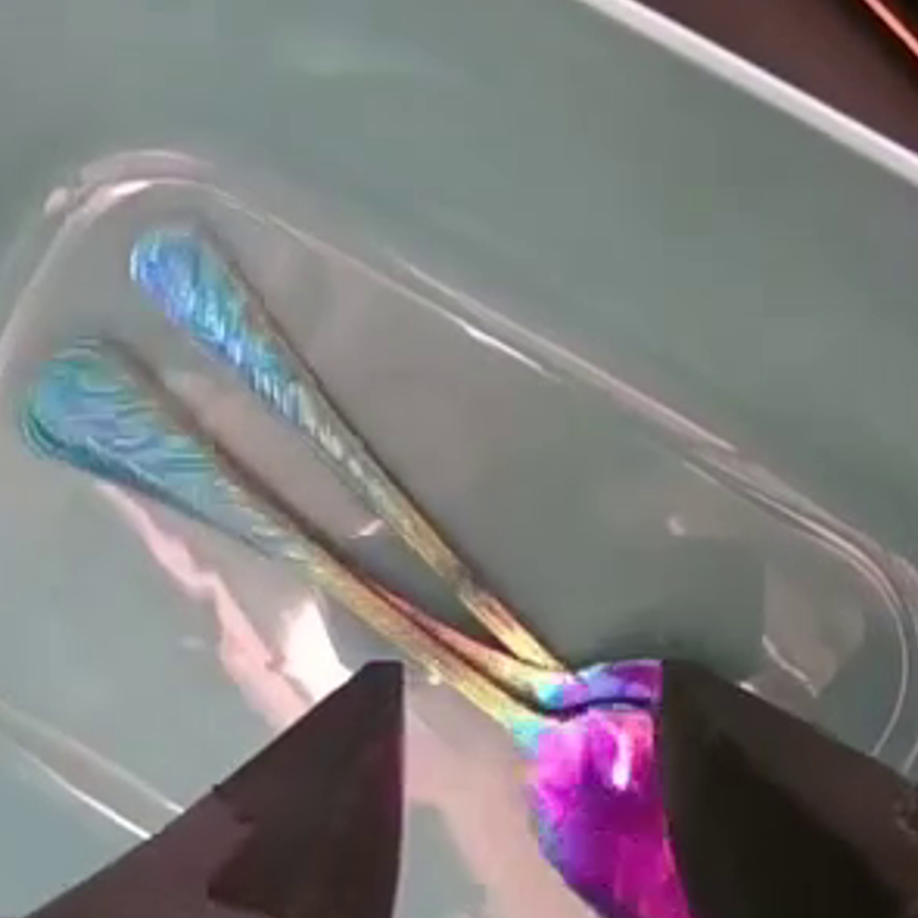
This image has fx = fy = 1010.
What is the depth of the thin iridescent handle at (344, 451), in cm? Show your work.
Physical size: about 13.4 cm
Edges: (150, 233), (537, 668)
Size in the image = sqrt((537 - 150)^2 + (668 - 233)^2) = 582 px
Depth = focal length * physical size / size in the image = 1010 * 13.4 / 582 = 23.3 cm
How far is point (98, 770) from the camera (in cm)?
24.4
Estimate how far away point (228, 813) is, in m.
0.07
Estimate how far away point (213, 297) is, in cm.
23.3
